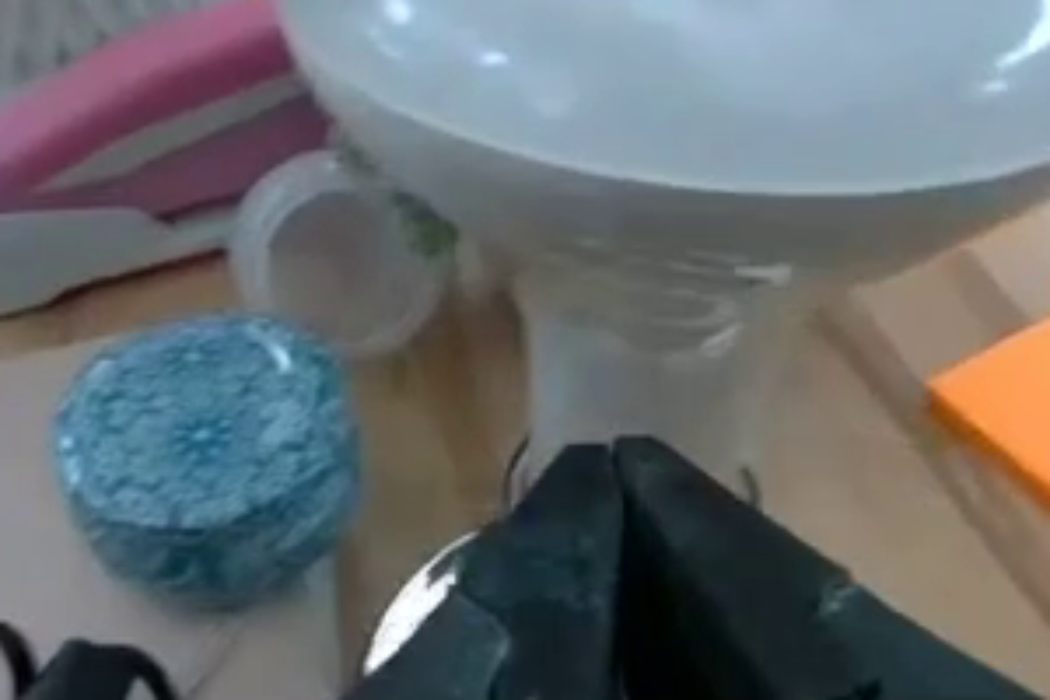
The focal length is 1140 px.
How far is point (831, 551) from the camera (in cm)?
26.5
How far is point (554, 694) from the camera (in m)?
0.061
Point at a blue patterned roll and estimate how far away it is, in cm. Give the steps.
Position in the image: (204, 456)
Opposite edges: (64, 494), (356, 436)
Apparent span = √((356 − 64)² + (494 − 436)²) = 298 px
Physical span ≈ 5.9 cm
Depth = focal length × physical span ÷ apparent span = 1140 × 5.9 ÷ 298 = 22.6 cm
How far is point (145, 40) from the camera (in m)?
0.315
